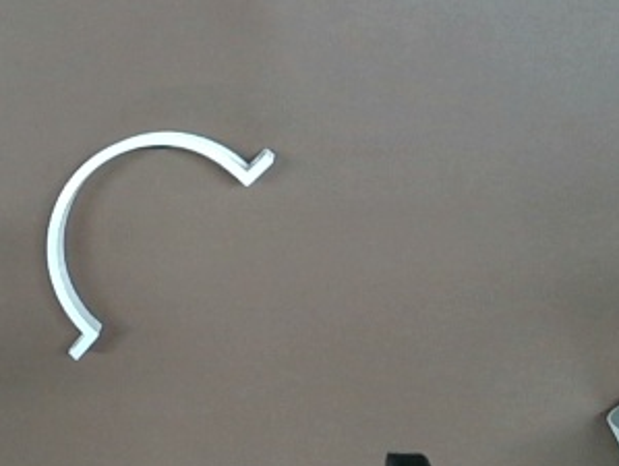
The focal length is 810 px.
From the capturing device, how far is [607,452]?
2.072 ft

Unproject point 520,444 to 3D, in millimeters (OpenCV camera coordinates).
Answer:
(151, 153, 622)

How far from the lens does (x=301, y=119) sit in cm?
55.8

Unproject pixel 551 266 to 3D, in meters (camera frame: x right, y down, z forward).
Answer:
(0.170, 0.022, 0.599)

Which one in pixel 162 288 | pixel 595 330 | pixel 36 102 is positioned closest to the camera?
pixel 36 102

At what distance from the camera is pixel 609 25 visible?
1.875 feet

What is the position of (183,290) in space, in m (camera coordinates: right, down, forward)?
(-0.091, 0.041, 0.571)

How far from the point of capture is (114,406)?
0.58m

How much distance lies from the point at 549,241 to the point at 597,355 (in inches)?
3.63

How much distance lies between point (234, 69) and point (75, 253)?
0.17 metres

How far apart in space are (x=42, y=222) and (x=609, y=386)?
1.396ft

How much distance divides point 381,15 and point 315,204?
0.14 metres

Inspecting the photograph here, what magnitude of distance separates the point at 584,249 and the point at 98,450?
379mm

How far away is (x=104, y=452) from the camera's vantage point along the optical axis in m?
0.59

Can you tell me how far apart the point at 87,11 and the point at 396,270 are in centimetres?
28.2

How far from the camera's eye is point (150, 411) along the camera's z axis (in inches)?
23.03

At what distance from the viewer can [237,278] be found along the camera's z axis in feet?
1.88

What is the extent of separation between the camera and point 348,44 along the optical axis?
552 millimetres

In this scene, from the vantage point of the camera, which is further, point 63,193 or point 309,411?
point 309,411

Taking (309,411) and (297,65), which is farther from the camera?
(309,411)

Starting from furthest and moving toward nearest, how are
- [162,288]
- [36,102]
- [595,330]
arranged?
[595,330]
[162,288]
[36,102]

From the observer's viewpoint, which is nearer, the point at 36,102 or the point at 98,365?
the point at 36,102

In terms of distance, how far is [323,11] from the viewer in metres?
0.55
